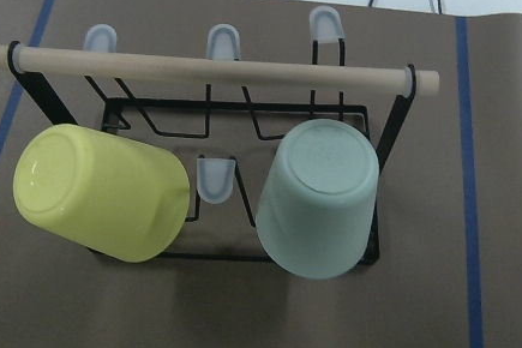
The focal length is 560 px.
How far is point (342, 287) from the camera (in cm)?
43.1
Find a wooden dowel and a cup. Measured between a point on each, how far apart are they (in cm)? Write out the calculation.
Wooden dowel: pixel (79, 63), depth ≈ 31.3 cm
Cup: pixel (319, 193), depth ≈ 30.2 cm
Gap across the image ≈ 15.2 cm
Depth gap = 31.3 - 30.2 = 1.1 cm
Distance = √(gap across the image² + depth gap²) = √(15.2² + 1.1²) = 15.2 cm
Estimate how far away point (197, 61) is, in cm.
31.4
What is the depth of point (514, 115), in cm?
49.4
